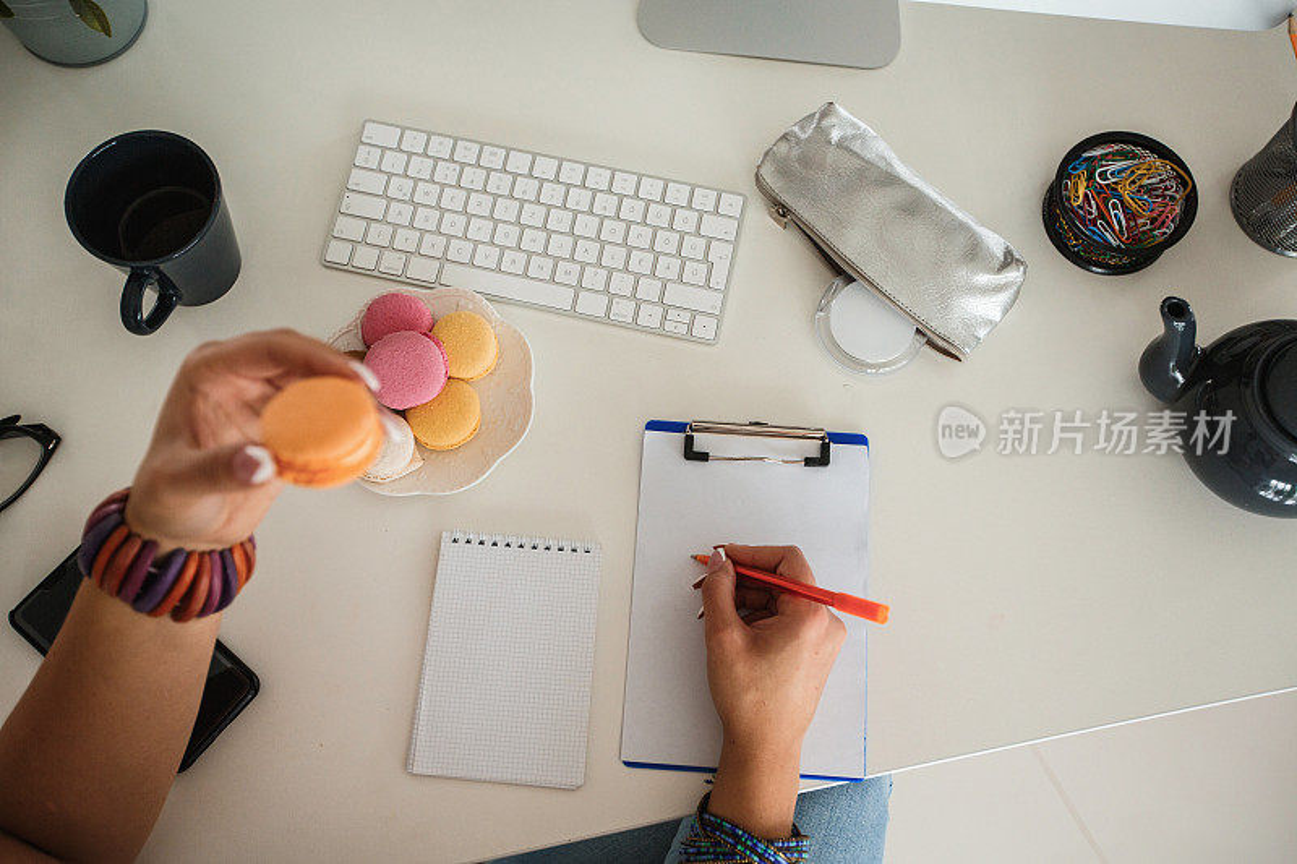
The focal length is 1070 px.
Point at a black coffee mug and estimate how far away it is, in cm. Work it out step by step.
Pixel: (154, 222)
Edges: (112, 138), (196, 305)
Size in the image = sqrt((196 - 112)^2 + (305 - 138)^2) = 187 px
Physical size: about 12.1 cm
Depth = focal length * physical size / size in the image = 1070 * 12.1 / 187 = 69.2 cm
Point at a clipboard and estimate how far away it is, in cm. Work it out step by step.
Pixel: (741, 511)
Edges: (709, 770), (764, 423)
Size in the image = sqrt((764 - 709)^2 + (770 - 423)^2) = 351 px
Physical size: about 23.5 cm
Depth = focal length * physical size / size in the image = 1070 * 23.5 / 351 = 71.6 cm
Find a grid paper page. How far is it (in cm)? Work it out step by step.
Pixel: (509, 662)
Edges: (493, 778), (522, 538)
Size in the image = sqrt((522 - 493)^2 + (778 - 538)^2) = 242 px
Physical size: about 15.7 cm
Depth = focal length * physical size / size in the image = 1070 * 15.7 / 242 = 69.4 cm
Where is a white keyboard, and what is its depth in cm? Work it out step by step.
Pixel: (539, 232)
Edges: (344, 193), (730, 268)
Size in the image = sqrt((730 - 344)^2 + (268 - 193)^2) = 393 px
Physical size: about 27.9 cm
Depth = focal length * physical size / size in the image = 1070 * 27.9 / 393 = 76.0 cm
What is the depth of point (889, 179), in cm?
73.9
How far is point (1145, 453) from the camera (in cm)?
75.0
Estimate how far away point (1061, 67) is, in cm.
81.5
